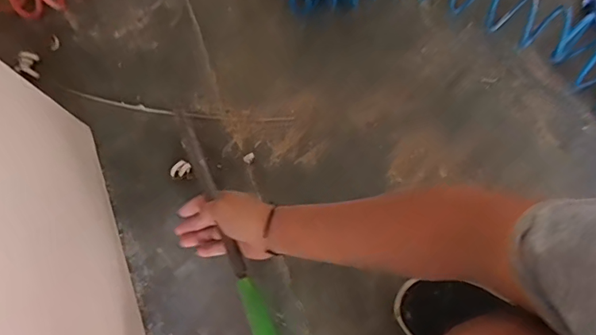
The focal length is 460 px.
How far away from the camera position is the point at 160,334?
60.2 cm

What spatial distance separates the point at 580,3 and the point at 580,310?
0.642m

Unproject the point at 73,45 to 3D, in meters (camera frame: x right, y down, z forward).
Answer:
(-0.337, -0.183, 0.706)

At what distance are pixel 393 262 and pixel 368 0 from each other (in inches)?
16.34

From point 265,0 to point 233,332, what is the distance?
48.3 cm

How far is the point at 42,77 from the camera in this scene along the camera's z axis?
69.1cm

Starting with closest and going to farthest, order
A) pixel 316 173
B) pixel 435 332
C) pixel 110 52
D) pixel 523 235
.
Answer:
pixel 523 235
pixel 435 332
pixel 316 173
pixel 110 52

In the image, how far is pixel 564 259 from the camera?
0.854 ft

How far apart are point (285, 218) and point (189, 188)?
0.685 feet

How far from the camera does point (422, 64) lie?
0.698 metres

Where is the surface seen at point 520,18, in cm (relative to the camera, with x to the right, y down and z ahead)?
(33.0, -21.9, 67.1)

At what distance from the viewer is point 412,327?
577 millimetres

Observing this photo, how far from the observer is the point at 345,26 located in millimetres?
688

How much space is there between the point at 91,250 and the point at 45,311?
8.4 cm

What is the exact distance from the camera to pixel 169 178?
2.112 feet

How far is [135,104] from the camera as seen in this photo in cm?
68.3

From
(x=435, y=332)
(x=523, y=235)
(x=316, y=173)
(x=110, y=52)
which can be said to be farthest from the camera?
(x=110, y=52)

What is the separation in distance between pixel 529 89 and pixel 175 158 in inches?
21.28

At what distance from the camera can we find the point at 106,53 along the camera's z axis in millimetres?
703

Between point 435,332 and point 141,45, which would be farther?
point 141,45

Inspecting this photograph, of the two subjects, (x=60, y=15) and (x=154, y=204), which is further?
(x=60, y=15)

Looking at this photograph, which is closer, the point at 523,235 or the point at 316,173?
the point at 523,235

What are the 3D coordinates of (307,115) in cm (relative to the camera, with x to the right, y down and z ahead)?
(1.5, -7.5, 66.1)
